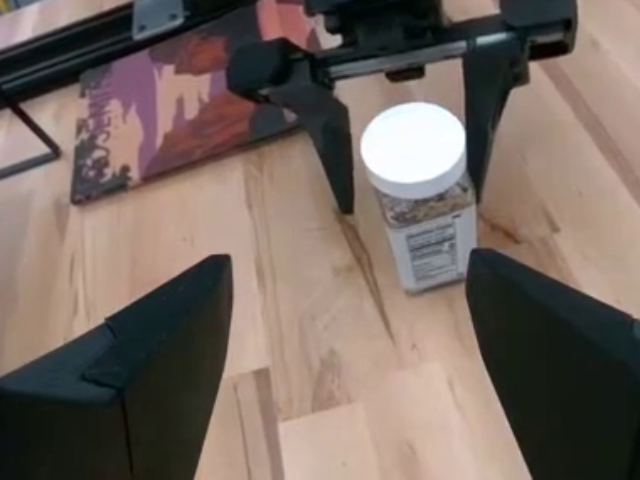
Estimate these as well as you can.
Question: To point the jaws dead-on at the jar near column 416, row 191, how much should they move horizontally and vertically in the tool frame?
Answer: right 1.3 in / down 1.0 in

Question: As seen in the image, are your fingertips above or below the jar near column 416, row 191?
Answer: below

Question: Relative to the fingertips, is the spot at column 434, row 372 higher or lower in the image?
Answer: lower

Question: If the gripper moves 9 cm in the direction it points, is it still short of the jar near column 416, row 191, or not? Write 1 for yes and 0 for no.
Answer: 1

